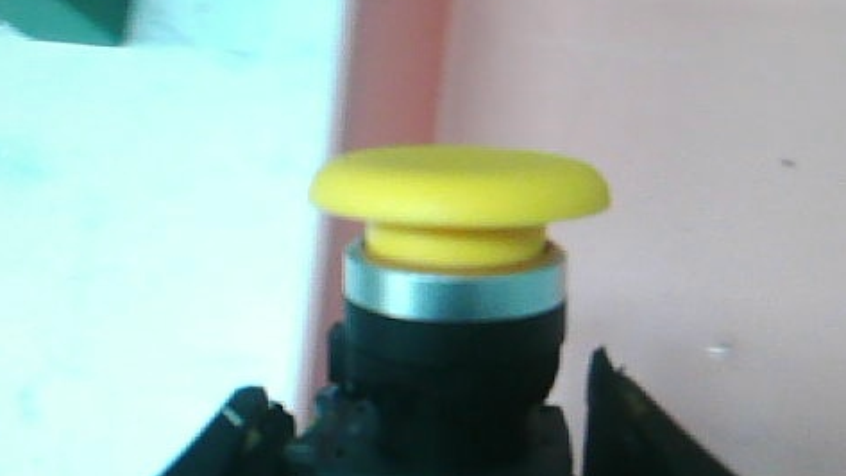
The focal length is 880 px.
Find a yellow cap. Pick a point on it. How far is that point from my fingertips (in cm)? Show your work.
Where the fingertips would meet: pixel (441, 450), depth ≈ 11.7 cm
Yellow cap: pixel (442, 206), depth ≈ 9.1 cm
Ahead = object depth - fingertip depth = 9.1 - 11.7 = -2.6 cm
Right of the fingertips ≈ 0.0 cm
Down from the fingertips ≈ -3.2 cm
Straight-line distance = sqrt(ahead^2 + right^2 + down^2) = sqrt((-2.6)^2 + 0.0^2 + (-3.2)^2) = 4.1 cm
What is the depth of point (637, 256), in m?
0.310
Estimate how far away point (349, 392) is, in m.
0.105
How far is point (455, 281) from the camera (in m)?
0.093
